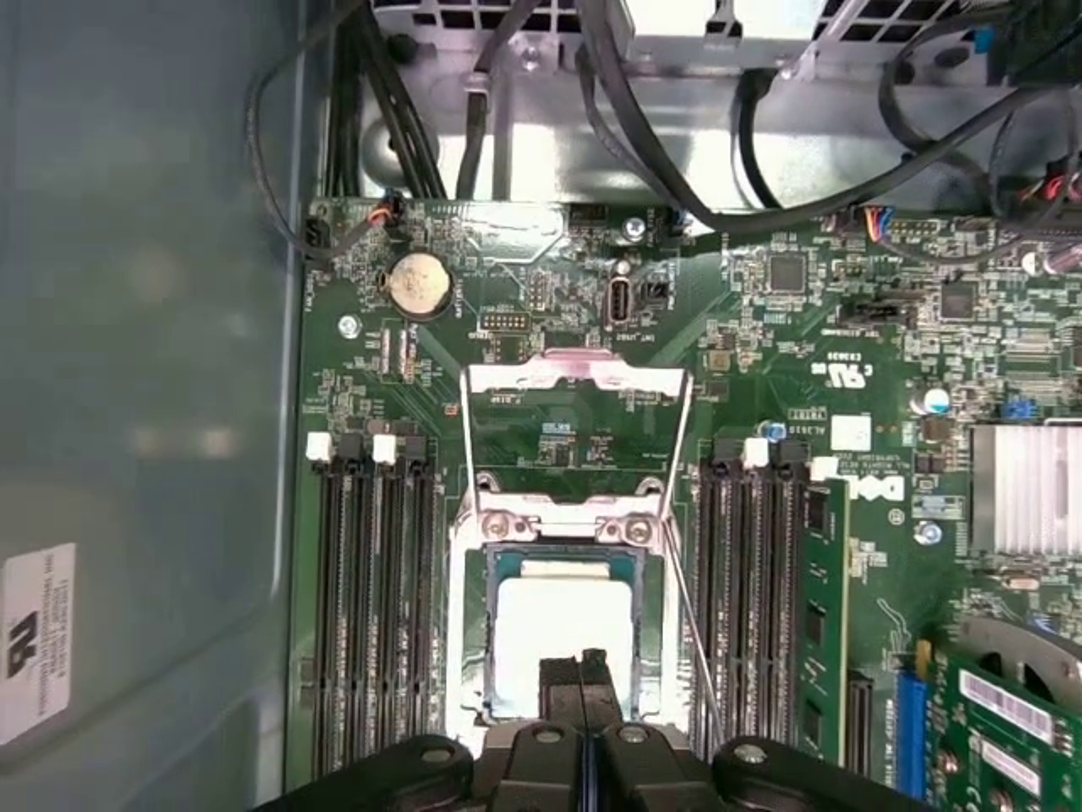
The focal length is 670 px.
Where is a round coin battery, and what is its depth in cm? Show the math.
Position in the image: (421, 286)
Edges: (395, 261), (443, 309)
Apparent size = √((443 - 395)² + (309 - 261)²) = 68 px
Real size ≈ 2.2 cm
Depth = focal length × real size / apparent size = 670 × 2.2 / 68 = 21.7 cm
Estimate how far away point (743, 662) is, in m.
0.217
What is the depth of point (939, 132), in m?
0.241
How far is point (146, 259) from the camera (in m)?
0.140
